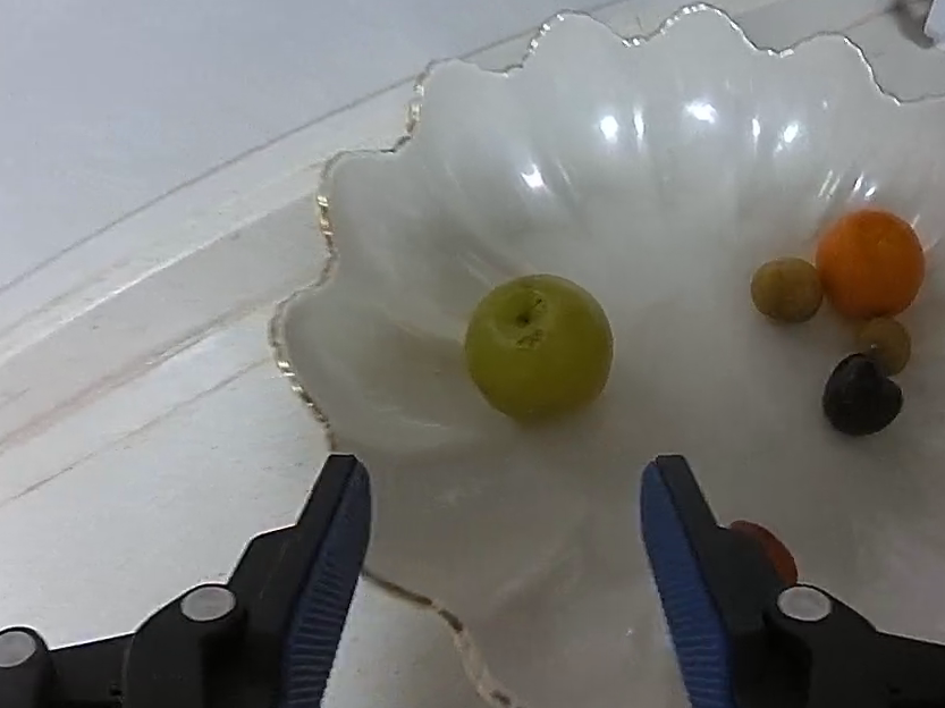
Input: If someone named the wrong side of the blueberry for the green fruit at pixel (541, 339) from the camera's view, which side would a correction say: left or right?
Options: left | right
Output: left
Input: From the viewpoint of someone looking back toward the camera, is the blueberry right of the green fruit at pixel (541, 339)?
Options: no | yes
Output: no
